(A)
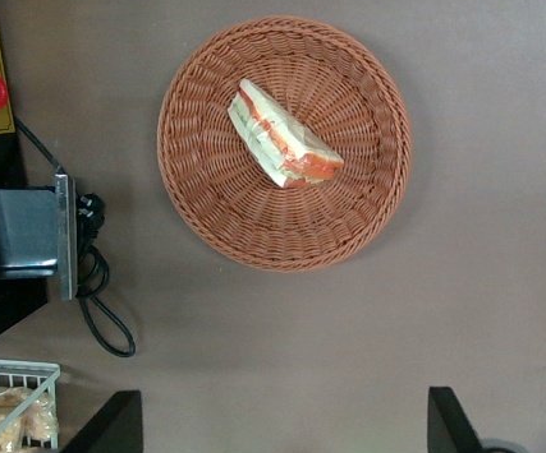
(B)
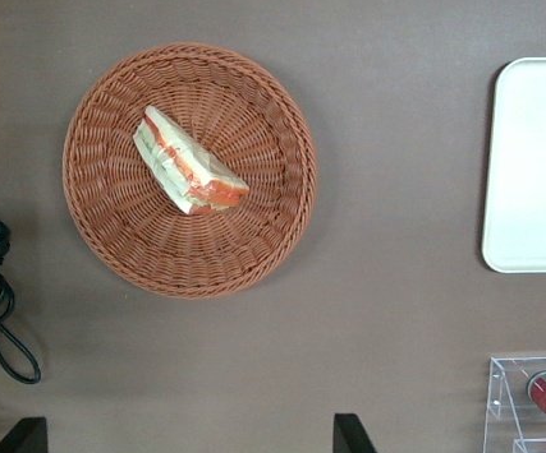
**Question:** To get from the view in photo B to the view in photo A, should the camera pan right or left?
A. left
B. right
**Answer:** A

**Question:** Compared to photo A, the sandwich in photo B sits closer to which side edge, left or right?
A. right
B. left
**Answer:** B

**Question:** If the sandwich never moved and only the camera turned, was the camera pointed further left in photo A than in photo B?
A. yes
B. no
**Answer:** A

